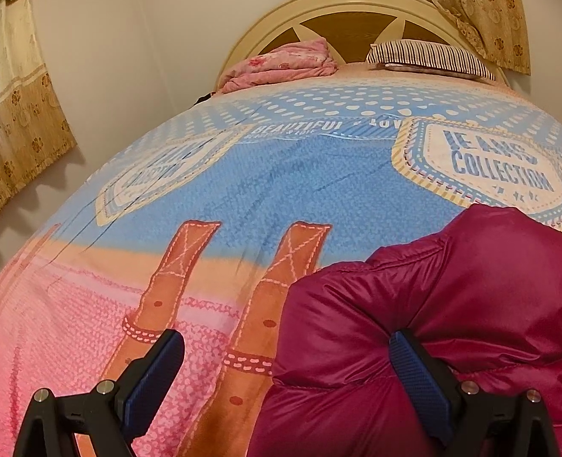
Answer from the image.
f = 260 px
which farther the surface at (372,234) vs the surface at (362,200)	the surface at (362,200)
the surface at (480,159) depth estimate	27.0 centimetres
the surface at (398,268) range from camera	9.9 centimetres
